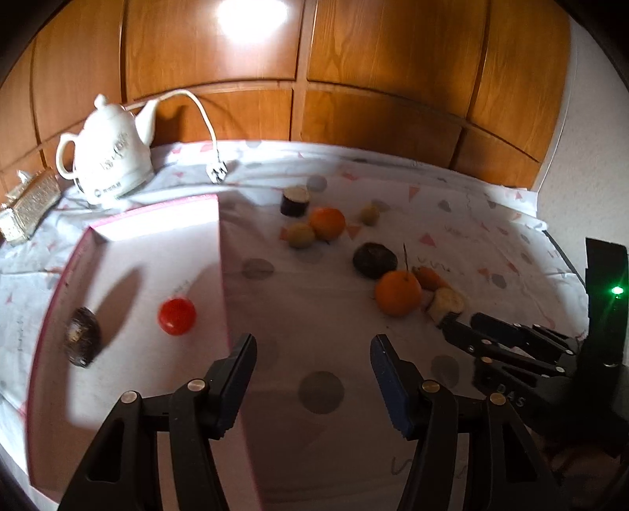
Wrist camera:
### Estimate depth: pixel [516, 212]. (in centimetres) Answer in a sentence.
Pixel [516, 212] appears at a camera distance of 39.5 centimetres.

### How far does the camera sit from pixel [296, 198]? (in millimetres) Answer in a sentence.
The z-distance from the camera to pixel [296, 198] is 277 millimetres.

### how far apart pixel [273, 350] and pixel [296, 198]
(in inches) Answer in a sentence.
As the crow flies, pixel [273, 350] to pixel [296, 198] is 7.2 inches.

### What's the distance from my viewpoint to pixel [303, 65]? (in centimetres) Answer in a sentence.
The estimated depth of pixel [303, 65] from the camera is 32.5 centimetres.

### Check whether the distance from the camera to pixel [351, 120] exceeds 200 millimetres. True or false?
true

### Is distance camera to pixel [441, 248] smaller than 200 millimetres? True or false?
false

